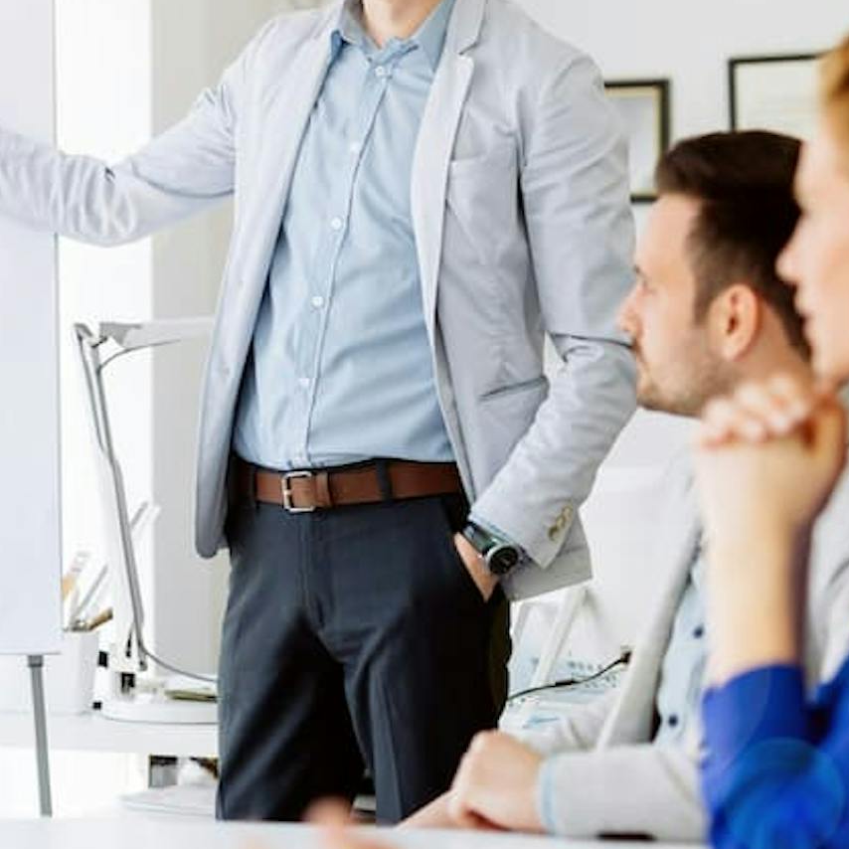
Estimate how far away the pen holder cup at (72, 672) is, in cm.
356.6
